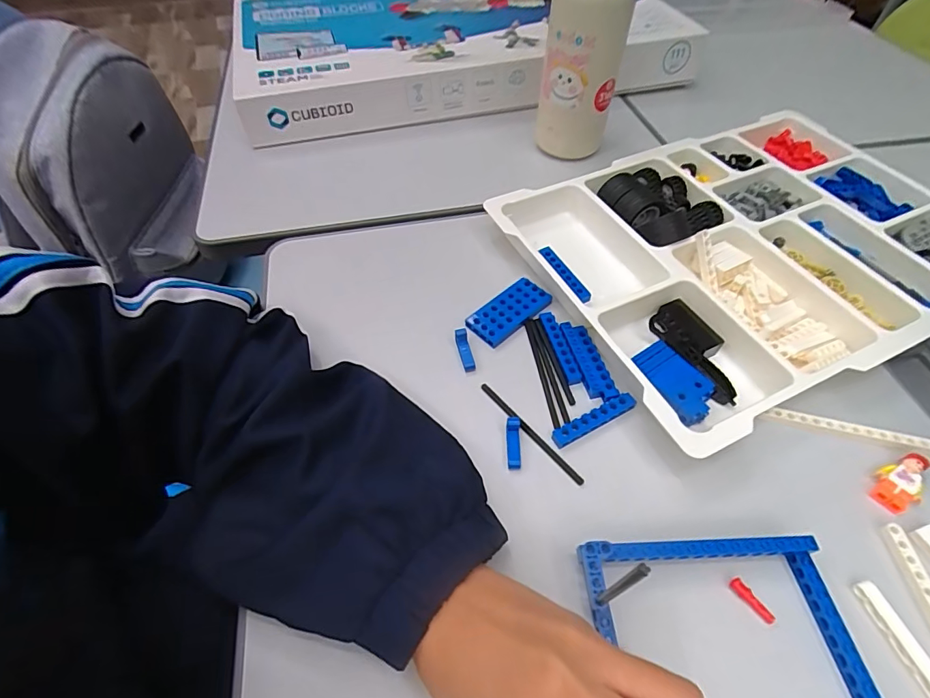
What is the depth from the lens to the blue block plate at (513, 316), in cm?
36.8
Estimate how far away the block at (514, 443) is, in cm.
30.0
